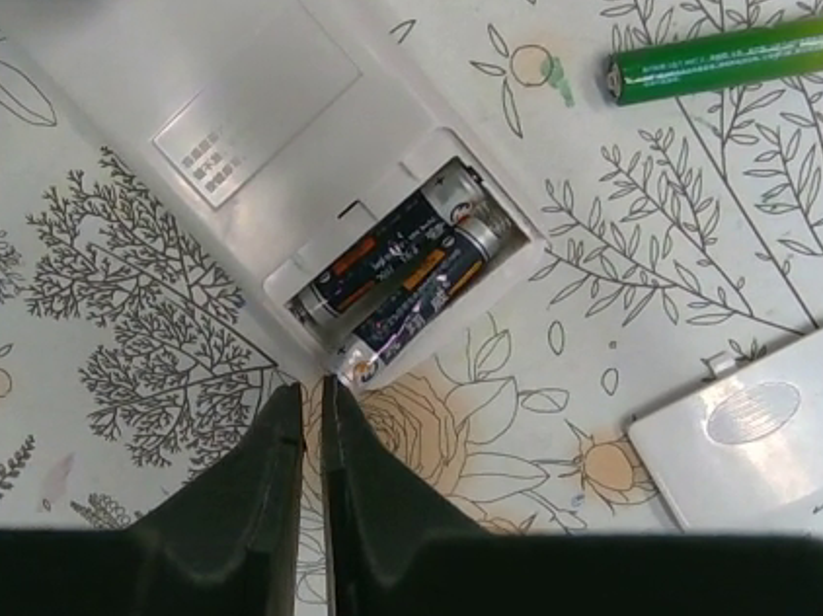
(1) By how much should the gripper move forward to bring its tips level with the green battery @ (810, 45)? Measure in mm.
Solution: 42 millimeters
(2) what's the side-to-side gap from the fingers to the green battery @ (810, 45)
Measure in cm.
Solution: Right 9.0 centimeters
